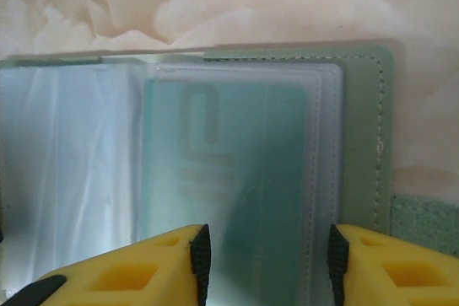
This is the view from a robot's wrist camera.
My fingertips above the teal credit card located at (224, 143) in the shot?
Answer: No.
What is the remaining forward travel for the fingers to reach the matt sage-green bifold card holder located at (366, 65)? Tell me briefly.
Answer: Roughly 2.3 centimeters.
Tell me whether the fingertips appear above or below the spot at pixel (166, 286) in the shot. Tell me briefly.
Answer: In the shot, the fingertips are above the spot at pixel (166, 286).
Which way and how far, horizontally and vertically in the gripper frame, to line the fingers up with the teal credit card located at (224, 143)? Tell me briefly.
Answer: Shift 1.4 centimeters left and 2.0 centimeters up.
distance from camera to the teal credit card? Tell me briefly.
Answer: Depth: 10.2 centimeters.
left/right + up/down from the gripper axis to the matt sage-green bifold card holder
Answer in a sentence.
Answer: Move 2.8 centimeters right and 4.4 centimeters up to align with the matt sage-green bifold card holder.
